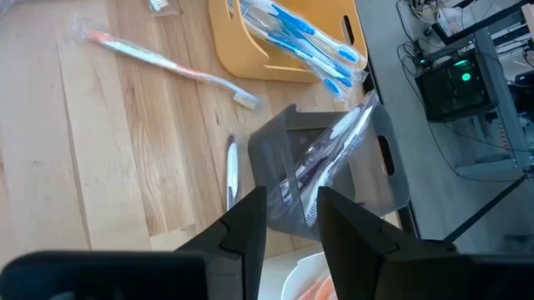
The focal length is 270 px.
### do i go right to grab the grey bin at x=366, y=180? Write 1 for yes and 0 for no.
1

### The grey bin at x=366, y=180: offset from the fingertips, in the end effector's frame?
13.5 cm to the right, 12.5 cm down, 26.3 cm forward

